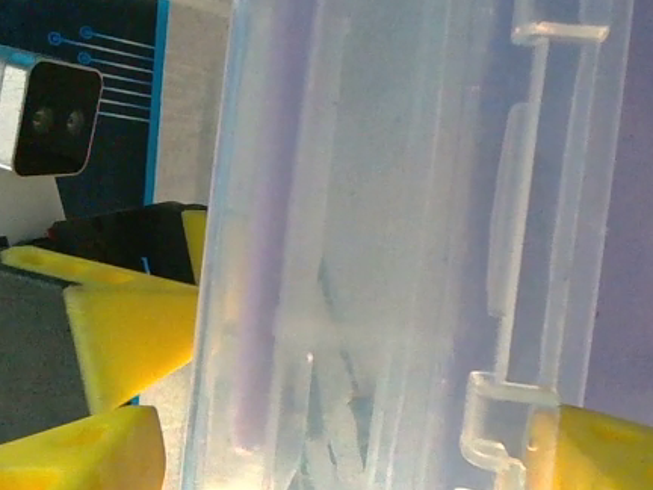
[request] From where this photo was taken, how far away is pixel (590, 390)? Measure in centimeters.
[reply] Pixel (590, 390) sits about 25.6 centimeters away.
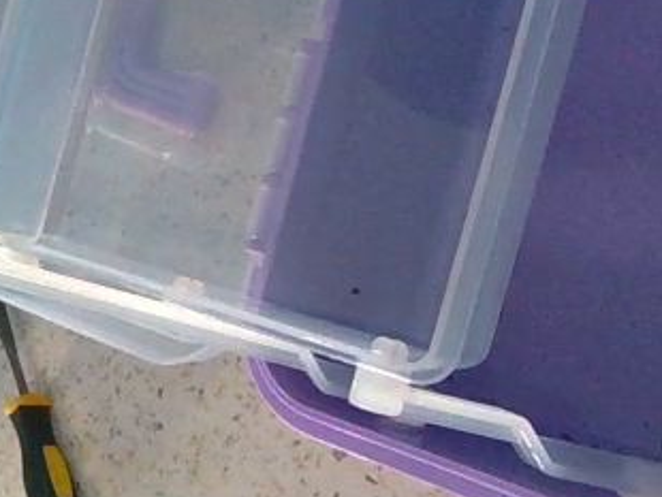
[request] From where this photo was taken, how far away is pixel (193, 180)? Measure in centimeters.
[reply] Pixel (193, 180) sits about 29.1 centimeters away.
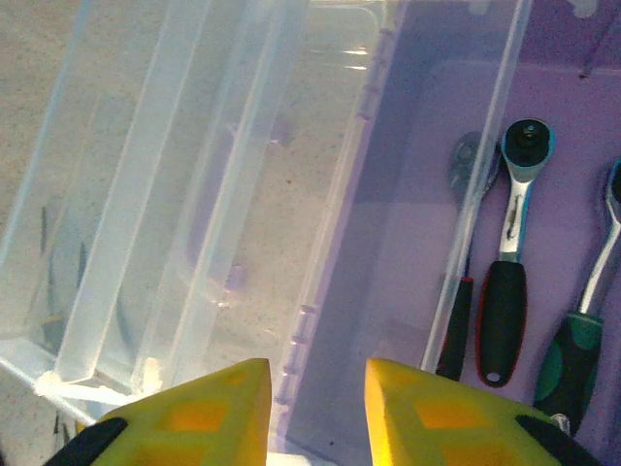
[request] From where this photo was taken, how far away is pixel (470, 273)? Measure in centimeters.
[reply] Pixel (470, 273) sits about 22.6 centimeters away.
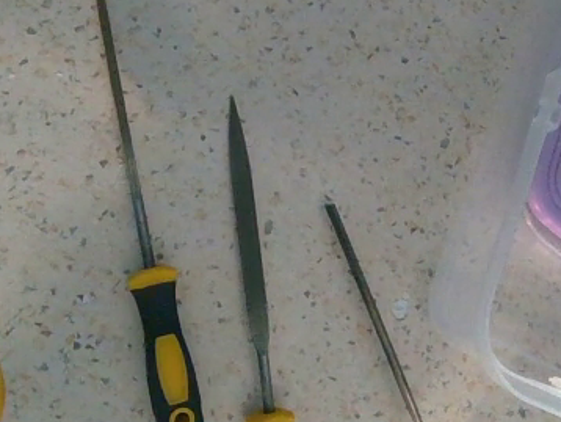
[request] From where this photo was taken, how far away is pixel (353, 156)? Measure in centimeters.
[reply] Pixel (353, 156) sits about 24.3 centimeters away.
